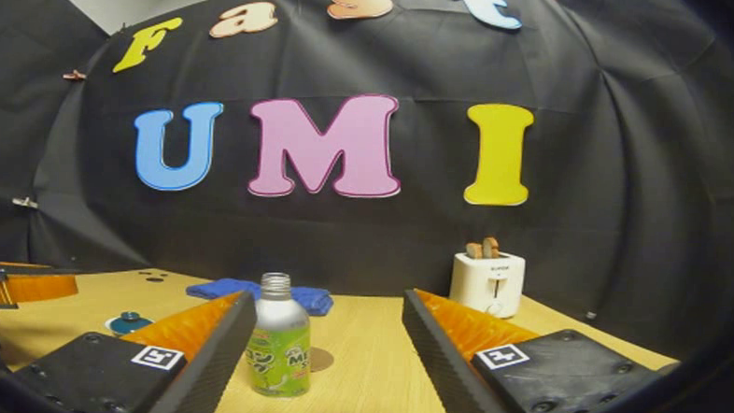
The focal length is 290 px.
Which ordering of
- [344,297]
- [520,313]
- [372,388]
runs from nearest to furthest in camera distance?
[372,388] < [520,313] < [344,297]

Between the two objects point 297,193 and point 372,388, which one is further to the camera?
point 297,193

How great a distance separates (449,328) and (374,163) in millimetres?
575

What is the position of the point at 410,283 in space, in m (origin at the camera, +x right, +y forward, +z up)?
(0.114, 0.688, -0.220)

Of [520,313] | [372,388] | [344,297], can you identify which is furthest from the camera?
[344,297]

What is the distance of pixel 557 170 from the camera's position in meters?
0.627

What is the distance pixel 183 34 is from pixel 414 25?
28.48 inches

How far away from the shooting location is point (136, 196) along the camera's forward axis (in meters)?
0.648

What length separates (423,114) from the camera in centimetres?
63.9

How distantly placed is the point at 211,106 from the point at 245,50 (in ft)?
0.708

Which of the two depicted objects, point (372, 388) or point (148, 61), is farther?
point (148, 61)

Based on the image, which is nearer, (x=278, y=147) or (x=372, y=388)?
(x=372, y=388)

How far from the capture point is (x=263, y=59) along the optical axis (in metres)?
0.632

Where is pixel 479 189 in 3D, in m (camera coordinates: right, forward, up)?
(0.276, 0.645, 0.046)

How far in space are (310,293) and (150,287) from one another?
445 mm

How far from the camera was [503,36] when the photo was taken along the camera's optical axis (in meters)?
0.607

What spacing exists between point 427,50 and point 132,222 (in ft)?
3.441

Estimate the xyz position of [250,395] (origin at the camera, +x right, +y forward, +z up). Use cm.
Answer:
(-12.6, 23.5, -26.0)

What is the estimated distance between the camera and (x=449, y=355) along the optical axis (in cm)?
8.1

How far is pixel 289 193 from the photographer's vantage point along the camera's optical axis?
0.665 metres

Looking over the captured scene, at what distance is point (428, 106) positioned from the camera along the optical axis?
2.088ft

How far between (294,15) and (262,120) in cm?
39.1

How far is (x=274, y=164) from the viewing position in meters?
0.655
